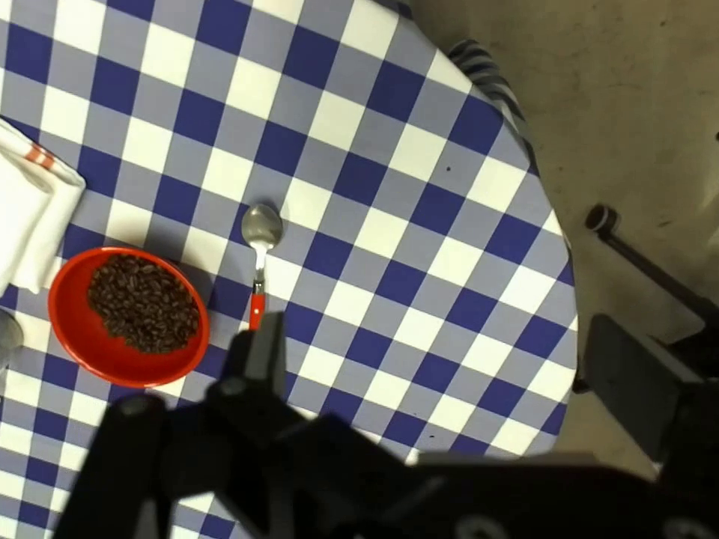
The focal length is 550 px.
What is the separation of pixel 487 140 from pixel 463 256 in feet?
0.383

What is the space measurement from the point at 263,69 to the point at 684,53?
43.72 inches

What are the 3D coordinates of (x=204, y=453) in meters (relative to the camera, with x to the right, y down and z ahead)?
(-0.031, 0.037, 0.108)

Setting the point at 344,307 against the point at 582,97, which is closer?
the point at 344,307

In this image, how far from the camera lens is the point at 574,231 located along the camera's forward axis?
54.83 inches

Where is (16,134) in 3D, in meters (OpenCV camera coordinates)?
(-0.325, -0.128, 0.505)

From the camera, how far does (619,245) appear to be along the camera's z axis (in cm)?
129.7

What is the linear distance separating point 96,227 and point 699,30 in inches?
49.86

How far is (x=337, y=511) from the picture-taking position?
0.263ft

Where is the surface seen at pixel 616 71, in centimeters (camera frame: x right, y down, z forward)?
(55.9, -43.3, 123.5)

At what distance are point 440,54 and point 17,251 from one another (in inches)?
17.66

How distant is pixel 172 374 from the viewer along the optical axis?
56.4 centimetres

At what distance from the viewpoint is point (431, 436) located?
2.160 ft

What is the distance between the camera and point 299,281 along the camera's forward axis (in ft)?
1.878

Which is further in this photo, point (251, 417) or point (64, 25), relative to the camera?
point (64, 25)

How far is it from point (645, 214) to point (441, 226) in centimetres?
102.7

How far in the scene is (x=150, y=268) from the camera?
544 mm

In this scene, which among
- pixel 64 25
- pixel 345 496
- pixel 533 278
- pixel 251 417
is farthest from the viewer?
pixel 533 278

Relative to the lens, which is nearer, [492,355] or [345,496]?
[345,496]

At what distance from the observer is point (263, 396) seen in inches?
4.37

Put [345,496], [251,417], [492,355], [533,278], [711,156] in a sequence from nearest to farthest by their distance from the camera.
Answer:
[345,496]
[251,417]
[533,278]
[492,355]
[711,156]

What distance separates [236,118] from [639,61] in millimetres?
1066

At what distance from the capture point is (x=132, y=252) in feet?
1.648
